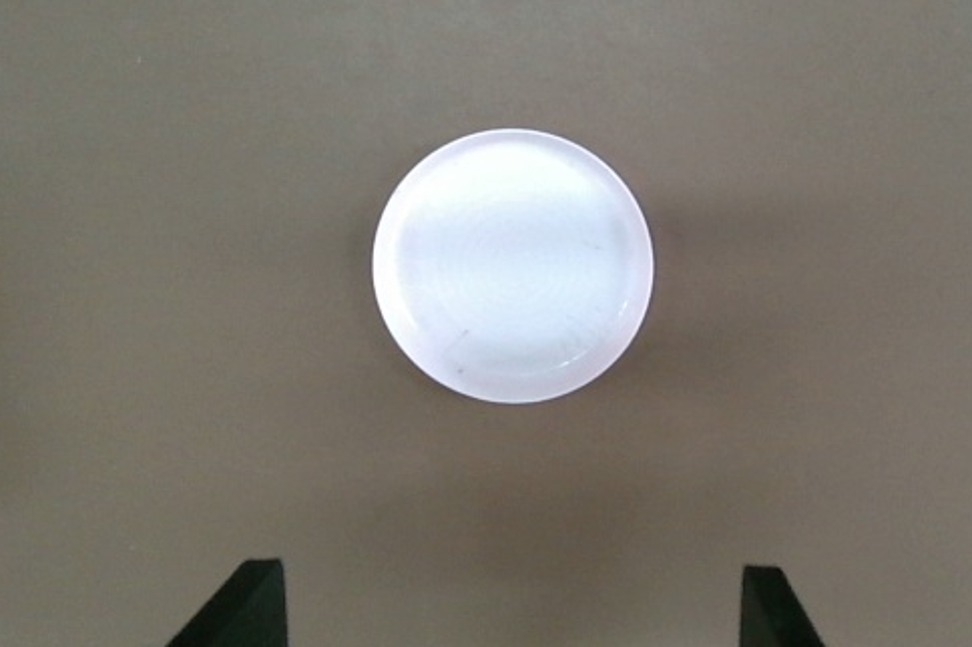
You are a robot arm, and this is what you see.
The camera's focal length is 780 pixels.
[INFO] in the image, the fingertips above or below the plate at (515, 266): Below
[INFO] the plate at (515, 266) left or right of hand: Left
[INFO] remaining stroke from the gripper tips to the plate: 0.37 metres
